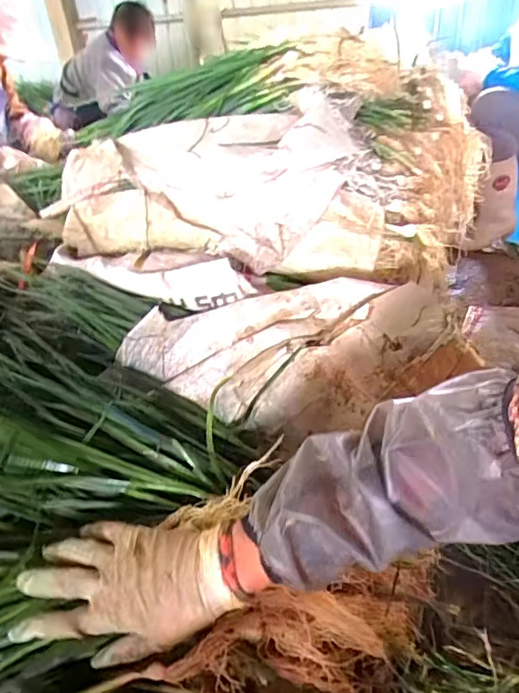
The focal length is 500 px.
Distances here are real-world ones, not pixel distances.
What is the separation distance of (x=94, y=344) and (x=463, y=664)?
0.633 meters

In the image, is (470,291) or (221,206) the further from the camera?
(470,291)

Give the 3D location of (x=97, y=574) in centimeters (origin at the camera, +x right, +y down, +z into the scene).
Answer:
(-13.1, 18.5, 40.3)

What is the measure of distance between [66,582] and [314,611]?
21.0 cm

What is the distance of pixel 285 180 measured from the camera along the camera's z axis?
64.6 cm

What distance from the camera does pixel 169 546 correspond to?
409 millimetres

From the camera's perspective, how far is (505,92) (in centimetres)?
148.7

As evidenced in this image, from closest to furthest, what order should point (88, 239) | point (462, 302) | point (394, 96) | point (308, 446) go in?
point (308, 446) < point (88, 239) < point (394, 96) < point (462, 302)

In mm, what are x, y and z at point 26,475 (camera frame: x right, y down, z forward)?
(-215, 118, 460)

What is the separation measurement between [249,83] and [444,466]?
708 millimetres

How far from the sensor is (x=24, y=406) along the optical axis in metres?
0.502

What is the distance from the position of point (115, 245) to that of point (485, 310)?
1110 millimetres

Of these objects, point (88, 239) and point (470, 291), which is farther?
point (470, 291)

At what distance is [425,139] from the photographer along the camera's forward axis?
0.773 meters

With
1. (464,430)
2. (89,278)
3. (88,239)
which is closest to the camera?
(464,430)

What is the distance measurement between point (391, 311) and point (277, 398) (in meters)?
0.164

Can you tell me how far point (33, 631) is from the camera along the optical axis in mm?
390

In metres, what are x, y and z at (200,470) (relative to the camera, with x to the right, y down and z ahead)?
(-0.058, 0.123, 0.494)

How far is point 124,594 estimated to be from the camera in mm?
391

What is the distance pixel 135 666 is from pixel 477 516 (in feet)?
0.948

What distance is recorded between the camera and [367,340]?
1.836ft

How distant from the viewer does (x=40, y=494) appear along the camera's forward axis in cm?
46.6

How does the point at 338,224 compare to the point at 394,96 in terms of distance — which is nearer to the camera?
the point at 338,224
